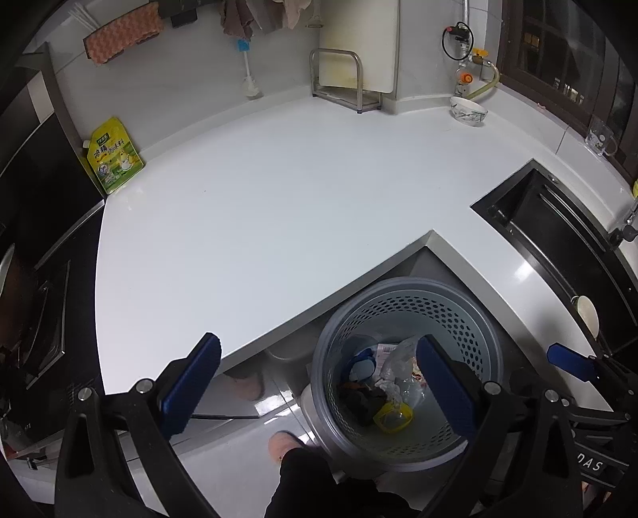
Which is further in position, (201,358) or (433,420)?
(433,420)

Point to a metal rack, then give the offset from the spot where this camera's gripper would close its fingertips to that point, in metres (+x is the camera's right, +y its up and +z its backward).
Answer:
[343,79], offset (0.064, 0.517, -0.360)

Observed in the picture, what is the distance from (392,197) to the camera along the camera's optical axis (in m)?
0.33

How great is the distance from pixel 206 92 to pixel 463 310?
737 mm

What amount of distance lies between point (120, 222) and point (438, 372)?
21.04 inches

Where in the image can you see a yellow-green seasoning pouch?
(113, 157)

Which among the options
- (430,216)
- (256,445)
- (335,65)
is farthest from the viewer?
(256,445)

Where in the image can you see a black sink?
[557,240]

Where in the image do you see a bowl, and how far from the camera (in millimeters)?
[469,111], 458 millimeters

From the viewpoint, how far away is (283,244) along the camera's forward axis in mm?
294

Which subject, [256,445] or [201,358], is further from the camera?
[256,445]

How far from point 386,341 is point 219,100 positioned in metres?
0.74

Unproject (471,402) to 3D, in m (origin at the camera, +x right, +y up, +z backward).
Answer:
(0.051, -0.046, -0.061)

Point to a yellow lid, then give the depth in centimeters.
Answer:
(393, 416), 38.7 centimeters

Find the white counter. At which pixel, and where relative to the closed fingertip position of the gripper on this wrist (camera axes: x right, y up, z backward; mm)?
(280, 190), offset (-59, 150, -223)

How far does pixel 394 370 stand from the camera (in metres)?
0.47

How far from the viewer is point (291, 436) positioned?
0.78 meters

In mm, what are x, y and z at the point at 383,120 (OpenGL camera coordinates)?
(154, 349, -494)

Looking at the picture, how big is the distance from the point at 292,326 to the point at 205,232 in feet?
0.61

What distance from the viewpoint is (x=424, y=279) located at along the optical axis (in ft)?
1.05

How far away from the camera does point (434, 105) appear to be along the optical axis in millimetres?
562

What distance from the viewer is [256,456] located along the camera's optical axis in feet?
2.42

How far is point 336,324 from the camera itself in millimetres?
301
